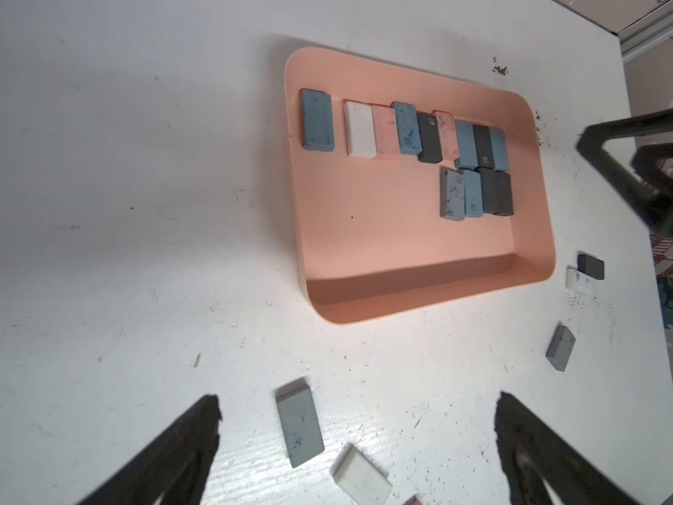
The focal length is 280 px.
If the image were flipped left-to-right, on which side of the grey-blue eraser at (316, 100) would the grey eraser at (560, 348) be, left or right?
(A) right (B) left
B
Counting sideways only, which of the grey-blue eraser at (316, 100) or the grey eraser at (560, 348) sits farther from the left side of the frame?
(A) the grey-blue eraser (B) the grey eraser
B
